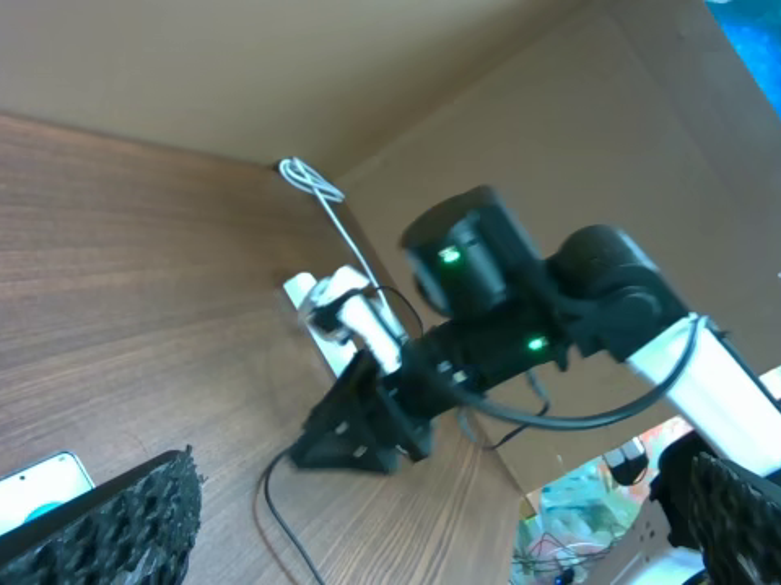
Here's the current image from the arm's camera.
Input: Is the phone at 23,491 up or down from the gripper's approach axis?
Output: It's down in the gripper's frame.
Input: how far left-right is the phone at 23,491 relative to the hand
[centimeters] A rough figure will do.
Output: For the phone at 23,491: 26 cm left.
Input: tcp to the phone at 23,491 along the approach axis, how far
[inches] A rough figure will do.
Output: About 6 in, forward only.
